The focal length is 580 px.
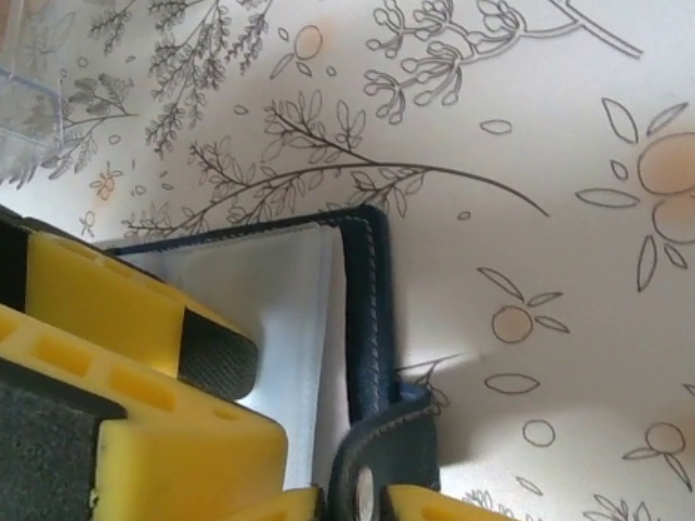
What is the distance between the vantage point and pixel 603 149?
11.2 cm

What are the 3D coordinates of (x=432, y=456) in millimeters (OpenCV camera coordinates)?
(19, 43, 126)

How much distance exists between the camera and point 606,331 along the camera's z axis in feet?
0.36

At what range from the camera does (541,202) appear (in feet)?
0.39

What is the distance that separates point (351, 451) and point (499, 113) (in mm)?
76

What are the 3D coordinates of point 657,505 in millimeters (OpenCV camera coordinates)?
(57, 45, 103)

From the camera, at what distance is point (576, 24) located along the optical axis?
0.12 m

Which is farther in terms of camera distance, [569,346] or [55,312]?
[55,312]

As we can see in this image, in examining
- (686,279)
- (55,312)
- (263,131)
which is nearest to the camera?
(686,279)

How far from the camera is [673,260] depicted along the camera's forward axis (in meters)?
0.10

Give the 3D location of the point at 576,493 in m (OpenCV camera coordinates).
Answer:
(0.045, 0.046, 0.111)

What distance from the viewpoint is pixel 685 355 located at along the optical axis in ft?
0.34

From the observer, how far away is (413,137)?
0.14 m

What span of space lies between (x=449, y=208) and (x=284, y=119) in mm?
55

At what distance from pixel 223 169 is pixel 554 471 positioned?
0.12 metres

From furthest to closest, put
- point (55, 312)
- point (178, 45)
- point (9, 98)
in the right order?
point (9, 98) → point (178, 45) → point (55, 312)

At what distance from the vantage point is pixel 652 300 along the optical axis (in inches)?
4.15

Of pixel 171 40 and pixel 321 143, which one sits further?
pixel 171 40

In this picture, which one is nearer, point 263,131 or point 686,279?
point 686,279

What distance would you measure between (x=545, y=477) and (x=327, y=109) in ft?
0.33

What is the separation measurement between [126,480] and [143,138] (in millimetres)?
149

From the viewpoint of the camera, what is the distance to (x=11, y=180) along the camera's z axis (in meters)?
0.24
